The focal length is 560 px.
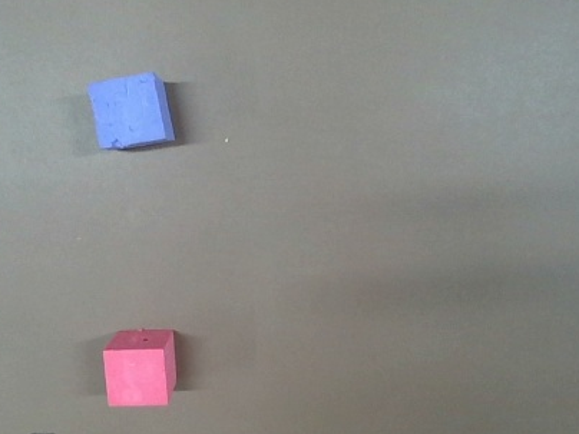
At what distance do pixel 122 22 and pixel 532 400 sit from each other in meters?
0.583

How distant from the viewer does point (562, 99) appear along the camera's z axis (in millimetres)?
575

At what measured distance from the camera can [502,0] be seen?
561 mm

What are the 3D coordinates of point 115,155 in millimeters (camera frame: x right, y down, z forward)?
(-176, -62, 556)

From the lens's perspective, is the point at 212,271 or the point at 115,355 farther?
the point at 212,271

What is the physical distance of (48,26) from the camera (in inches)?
21.22

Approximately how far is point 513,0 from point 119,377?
1.732 feet

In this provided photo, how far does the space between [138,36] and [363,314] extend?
36.0 cm

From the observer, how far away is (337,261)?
58.0 centimetres

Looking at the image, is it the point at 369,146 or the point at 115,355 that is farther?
the point at 369,146

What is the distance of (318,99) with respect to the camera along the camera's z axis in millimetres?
562

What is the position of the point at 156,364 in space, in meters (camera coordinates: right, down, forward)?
(-0.129, 0.143, 0.523)

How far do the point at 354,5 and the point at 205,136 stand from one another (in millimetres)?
191

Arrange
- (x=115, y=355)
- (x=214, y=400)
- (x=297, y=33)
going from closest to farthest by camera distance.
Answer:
(x=115, y=355) < (x=297, y=33) < (x=214, y=400)

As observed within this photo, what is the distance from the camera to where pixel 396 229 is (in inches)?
22.84

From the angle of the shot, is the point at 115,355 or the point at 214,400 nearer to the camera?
the point at 115,355

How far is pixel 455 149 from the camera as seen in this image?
574 millimetres

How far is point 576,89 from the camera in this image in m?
0.575

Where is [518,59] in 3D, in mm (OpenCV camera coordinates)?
(223, -153, 568)

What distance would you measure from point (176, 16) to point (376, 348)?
1.291ft

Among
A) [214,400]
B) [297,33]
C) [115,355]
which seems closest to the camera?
[115,355]

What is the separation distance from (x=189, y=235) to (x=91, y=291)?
4.78 inches

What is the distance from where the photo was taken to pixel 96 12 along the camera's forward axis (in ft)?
1.773
